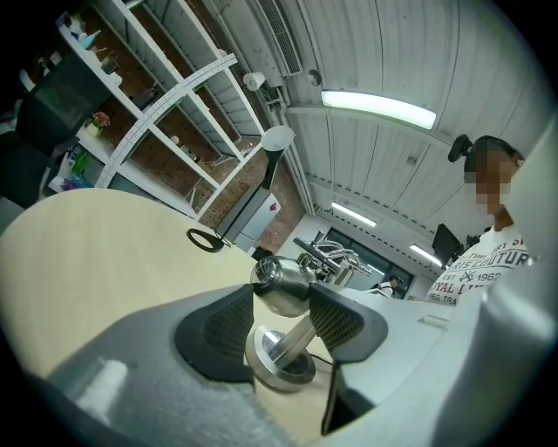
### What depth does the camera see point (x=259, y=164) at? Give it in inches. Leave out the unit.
89

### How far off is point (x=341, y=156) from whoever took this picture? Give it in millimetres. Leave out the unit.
2058

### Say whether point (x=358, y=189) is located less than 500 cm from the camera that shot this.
Yep.

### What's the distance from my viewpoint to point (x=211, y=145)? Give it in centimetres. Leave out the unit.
144

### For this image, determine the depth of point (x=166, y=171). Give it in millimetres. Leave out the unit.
1218

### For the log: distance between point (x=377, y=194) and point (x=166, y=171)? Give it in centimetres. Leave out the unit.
334

